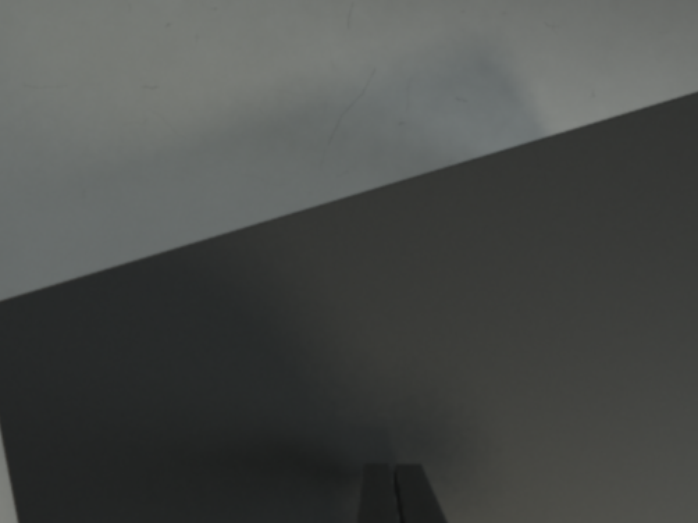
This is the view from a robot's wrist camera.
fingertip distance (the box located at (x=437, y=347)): 3.5 cm
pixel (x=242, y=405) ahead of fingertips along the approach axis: 1.6 cm
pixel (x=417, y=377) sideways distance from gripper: right by 0.8 cm
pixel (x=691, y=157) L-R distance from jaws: right by 8.6 cm
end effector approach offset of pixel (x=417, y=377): 2.1 cm
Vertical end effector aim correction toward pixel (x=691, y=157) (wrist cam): up
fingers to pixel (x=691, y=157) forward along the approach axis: 5.8 cm
